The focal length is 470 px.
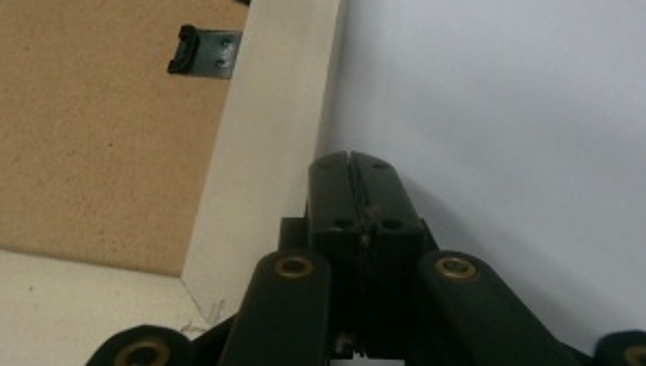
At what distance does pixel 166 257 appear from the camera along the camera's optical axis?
0.12m

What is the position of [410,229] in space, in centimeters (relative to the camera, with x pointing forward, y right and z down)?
(7.7, 1.4, 0.7)

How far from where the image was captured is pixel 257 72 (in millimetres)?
132

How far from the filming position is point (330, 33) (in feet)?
0.42

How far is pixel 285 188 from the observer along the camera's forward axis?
110 mm

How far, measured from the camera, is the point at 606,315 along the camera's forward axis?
10.5 centimetres

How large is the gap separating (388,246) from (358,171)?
0.080 ft

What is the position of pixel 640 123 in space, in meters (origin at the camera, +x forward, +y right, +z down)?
(0.120, 0.079, -0.015)

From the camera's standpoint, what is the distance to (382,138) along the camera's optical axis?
0.12 m

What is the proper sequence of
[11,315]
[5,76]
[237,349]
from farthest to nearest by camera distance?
[5,76], [11,315], [237,349]

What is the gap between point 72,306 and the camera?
11.1 centimetres

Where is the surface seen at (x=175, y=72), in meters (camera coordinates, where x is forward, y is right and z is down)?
(0.142, -0.046, -0.035)

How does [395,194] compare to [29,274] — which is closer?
[395,194]

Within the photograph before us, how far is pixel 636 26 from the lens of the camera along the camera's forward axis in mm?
130

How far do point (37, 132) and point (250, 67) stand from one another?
7.2 centimetres

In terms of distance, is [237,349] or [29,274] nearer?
[237,349]

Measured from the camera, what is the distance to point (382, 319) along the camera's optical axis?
80 millimetres

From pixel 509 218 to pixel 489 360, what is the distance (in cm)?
6.4

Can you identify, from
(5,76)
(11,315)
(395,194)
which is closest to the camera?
(395,194)

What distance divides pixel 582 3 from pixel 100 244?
5.86 inches

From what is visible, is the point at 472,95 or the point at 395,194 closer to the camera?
the point at 395,194

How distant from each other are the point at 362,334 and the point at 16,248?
101 millimetres

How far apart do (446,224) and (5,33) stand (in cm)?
16.3
